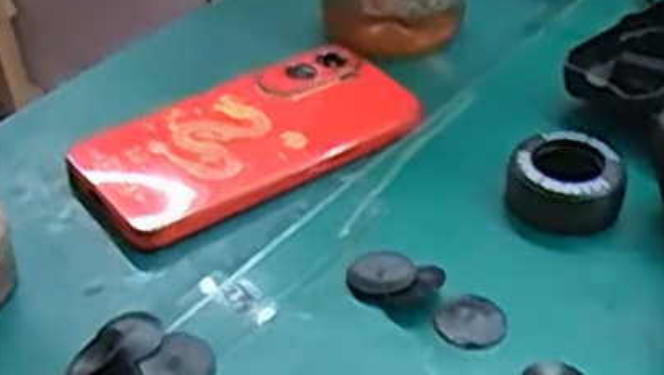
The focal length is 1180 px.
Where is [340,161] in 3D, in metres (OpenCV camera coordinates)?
(0.004, -0.012, 0.546)

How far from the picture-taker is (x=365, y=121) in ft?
1.849

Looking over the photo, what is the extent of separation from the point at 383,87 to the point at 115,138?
0.443ft

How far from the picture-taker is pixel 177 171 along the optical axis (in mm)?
517

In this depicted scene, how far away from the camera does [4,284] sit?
1.532ft

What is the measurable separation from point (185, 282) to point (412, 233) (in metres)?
0.100

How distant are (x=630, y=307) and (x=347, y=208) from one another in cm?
12.6

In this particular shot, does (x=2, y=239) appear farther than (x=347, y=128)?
No

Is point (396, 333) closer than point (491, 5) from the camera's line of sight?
Yes

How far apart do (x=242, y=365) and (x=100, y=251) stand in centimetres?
9.2

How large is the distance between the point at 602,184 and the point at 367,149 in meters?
0.109

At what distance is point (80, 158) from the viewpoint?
0.539m

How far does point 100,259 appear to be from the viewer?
0.499 meters

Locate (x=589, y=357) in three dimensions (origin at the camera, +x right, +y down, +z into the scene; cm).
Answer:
(9.8, 6.5, 45.6)

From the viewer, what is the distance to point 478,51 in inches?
24.84

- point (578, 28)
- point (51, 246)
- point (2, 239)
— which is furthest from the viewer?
point (578, 28)

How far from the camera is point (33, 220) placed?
1.681ft

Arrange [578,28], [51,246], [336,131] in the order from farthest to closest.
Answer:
[578,28] > [336,131] > [51,246]

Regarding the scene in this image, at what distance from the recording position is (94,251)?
502mm

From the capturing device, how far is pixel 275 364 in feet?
1.501

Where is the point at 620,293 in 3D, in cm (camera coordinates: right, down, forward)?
(11.7, 4.3, 48.7)

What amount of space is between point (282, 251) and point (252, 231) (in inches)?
0.70

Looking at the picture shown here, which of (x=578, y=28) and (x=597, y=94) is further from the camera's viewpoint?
(x=578, y=28)
